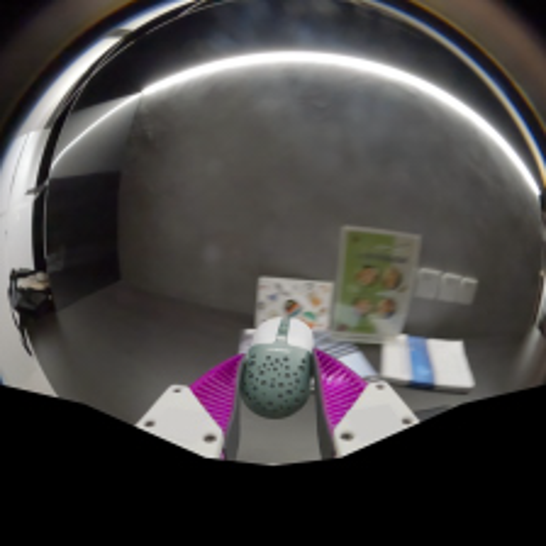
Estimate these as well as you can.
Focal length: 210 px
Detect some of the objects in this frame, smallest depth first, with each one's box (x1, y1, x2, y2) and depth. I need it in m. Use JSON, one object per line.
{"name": "white and blue book", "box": [380, 334, 475, 392], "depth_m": 0.429}
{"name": "white and blue book", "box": [239, 329, 378, 378], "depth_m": 0.494}
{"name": "green framed sign", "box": [332, 227, 422, 344], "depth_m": 0.510}
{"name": "white wall switch", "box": [439, 273, 461, 302], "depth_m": 0.522}
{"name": "white wall switch", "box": [414, 268, 441, 300], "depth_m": 0.541}
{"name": "white patterned box", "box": [256, 278, 334, 332], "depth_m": 0.613}

